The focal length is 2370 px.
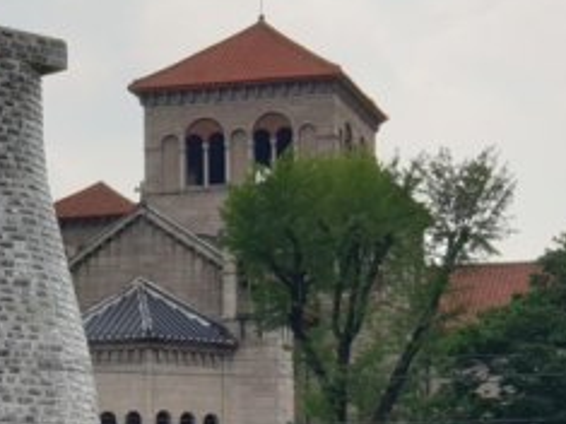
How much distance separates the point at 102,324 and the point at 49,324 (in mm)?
35045

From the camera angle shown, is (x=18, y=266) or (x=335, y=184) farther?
(x=335, y=184)

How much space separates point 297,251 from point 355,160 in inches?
123

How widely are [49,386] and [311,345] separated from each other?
25.3 meters

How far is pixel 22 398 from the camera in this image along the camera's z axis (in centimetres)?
4316

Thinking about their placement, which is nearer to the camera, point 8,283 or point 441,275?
point 8,283

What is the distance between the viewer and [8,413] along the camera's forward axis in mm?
42953

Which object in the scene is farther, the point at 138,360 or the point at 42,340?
the point at 138,360

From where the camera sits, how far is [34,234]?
44.4m

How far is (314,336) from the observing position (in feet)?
225

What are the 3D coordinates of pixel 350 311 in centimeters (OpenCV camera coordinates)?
(193, 286, 6790)

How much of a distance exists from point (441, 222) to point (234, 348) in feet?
44.0

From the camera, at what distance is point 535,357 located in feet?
239

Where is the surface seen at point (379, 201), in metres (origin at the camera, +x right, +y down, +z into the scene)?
(2.72, -0.31, 67.38)

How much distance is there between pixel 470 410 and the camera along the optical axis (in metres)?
71.2

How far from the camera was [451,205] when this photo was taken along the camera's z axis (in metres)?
68.5

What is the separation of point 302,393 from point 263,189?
611 cm

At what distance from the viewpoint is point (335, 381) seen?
223 ft

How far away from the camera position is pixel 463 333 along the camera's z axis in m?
74.6

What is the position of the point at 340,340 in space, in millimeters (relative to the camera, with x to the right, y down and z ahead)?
(1663, 3712, 68372)

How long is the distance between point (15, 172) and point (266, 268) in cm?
2562
